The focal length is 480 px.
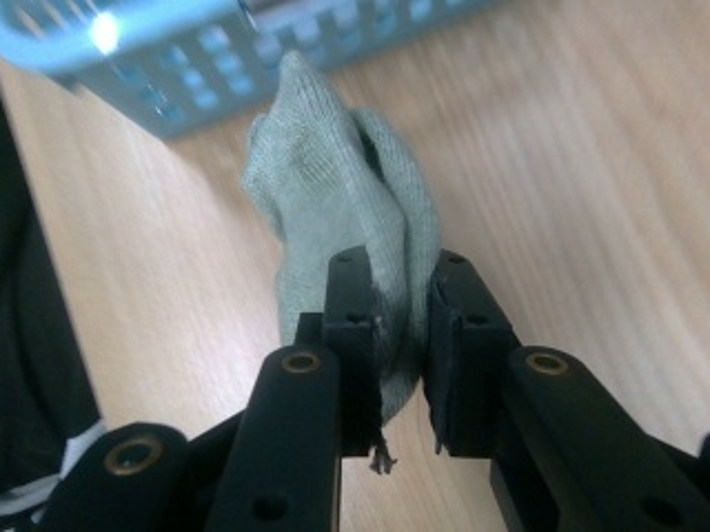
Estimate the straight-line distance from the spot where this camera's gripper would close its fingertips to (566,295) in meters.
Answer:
0.11

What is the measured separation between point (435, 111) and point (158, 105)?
109 millimetres

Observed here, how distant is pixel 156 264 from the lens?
199 millimetres

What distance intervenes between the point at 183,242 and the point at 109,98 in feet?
0.20

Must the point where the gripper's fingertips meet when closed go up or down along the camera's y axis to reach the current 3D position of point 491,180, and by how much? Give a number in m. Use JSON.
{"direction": "up", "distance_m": 0.041}

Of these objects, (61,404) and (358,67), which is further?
(61,404)

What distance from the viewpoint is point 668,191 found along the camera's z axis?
0.19 m

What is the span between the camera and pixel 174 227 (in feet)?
0.66

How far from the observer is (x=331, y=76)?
8.08 inches

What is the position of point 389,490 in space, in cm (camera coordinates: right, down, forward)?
(1.3, 8.5, 18.2)

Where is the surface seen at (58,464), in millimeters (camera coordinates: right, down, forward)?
(-157, 105, 251)

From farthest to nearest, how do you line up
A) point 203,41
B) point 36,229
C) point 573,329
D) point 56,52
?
point 36,229 → point 573,329 → point 203,41 → point 56,52

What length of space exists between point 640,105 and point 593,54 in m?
0.03

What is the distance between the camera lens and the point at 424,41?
0.20m

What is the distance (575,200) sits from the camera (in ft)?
0.63

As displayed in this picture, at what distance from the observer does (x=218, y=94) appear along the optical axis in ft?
0.60

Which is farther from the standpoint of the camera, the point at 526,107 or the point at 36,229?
the point at 36,229

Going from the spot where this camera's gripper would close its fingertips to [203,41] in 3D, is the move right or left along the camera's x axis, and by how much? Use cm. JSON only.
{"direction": "left", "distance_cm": 5.5}

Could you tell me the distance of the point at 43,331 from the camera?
0.802 feet

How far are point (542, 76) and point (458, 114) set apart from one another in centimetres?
3.8

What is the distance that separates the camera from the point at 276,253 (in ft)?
0.65

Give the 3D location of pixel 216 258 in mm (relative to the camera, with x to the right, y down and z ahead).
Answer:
(-57, -3, 198)

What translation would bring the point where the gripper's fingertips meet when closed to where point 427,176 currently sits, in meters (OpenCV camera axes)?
(0.022, -0.043, 0.085)

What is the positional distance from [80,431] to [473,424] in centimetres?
24.4

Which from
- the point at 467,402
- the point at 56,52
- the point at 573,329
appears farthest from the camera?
the point at 573,329

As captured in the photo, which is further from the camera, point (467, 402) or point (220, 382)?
point (220, 382)

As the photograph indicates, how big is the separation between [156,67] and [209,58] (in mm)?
18
